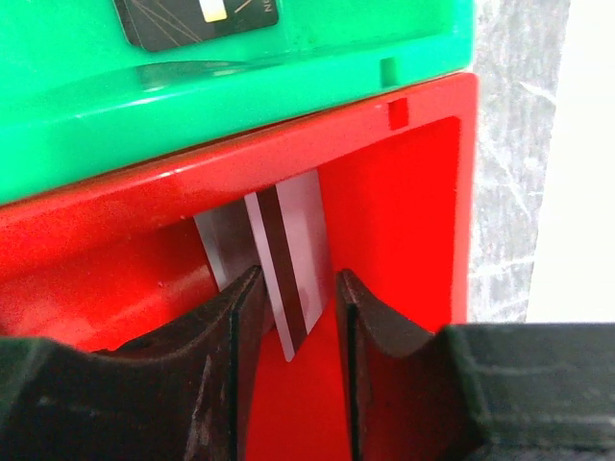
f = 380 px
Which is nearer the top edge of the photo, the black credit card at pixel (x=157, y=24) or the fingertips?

the black credit card at pixel (x=157, y=24)

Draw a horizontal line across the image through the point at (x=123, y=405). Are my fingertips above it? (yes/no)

yes

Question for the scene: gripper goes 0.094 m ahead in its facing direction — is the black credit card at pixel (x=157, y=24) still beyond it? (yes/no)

no

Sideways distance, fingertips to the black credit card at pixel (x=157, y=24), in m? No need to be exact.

left by 0.05 m

